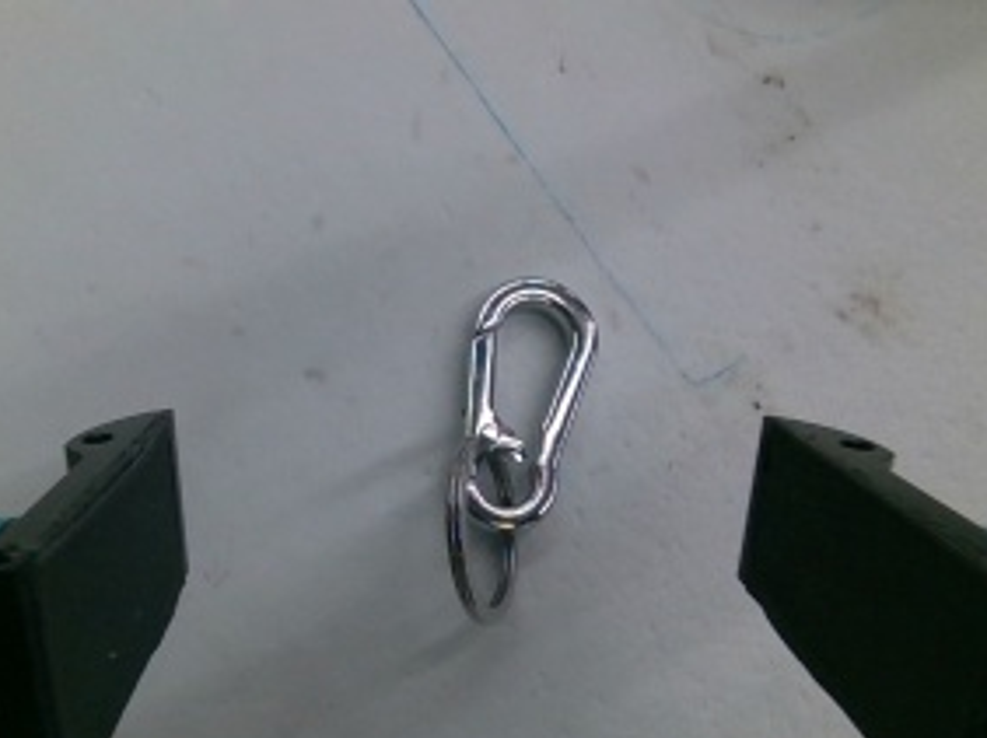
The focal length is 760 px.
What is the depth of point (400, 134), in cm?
15.7
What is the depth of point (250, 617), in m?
0.13
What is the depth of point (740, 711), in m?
0.13
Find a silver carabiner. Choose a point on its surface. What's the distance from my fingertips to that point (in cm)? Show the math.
Where the fingertips would meet: pixel (453, 470), depth ≈ 11.4 cm
Silver carabiner: pixel (495, 445), depth ≈ 14.1 cm
Forward = object depth − fingertip depth = 14.1 − 11.4 = 2.7 cm
Right of the fingertips ≈ 1.0 cm
Down from the fingertips ≈ -0.3 cm
Distance = √(forward² + right² + down²) = √(2.7² + 1.0² + (-0.3)²) = 2.9 cm
